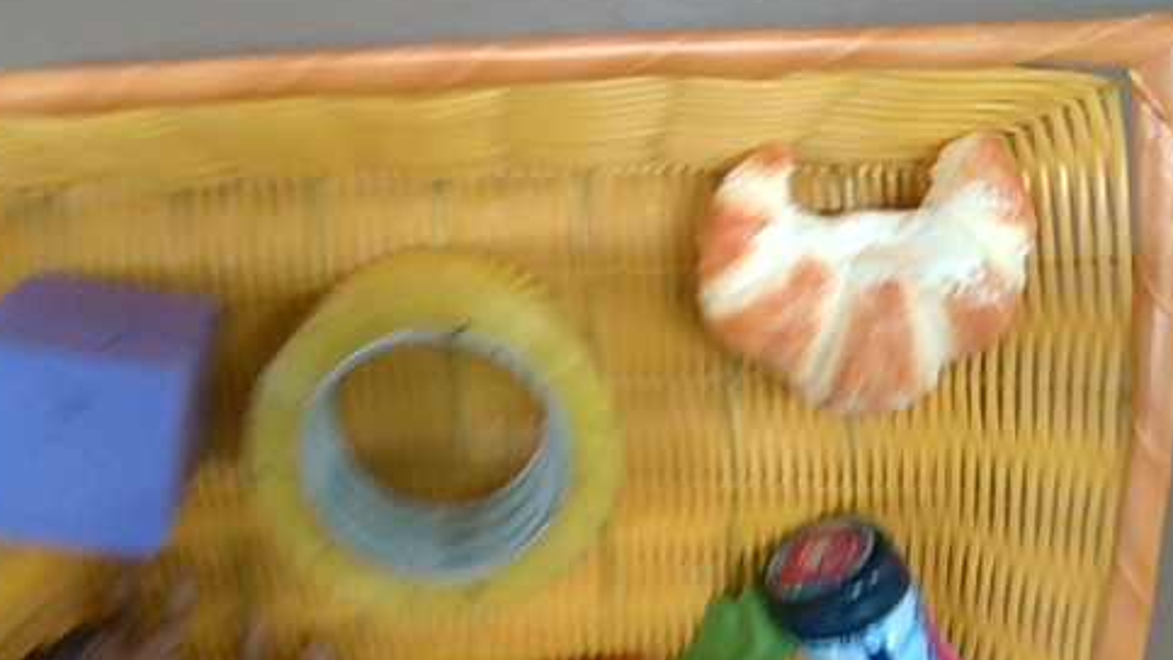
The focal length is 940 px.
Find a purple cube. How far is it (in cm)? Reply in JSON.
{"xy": [81, 372], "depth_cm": 25.4}
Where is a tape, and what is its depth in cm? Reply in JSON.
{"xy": [389, 547], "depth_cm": 30.3}
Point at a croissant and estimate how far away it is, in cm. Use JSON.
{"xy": [853, 304], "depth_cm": 27.6}
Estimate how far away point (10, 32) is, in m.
0.29
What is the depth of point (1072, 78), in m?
0.25
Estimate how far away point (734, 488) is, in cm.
34.2
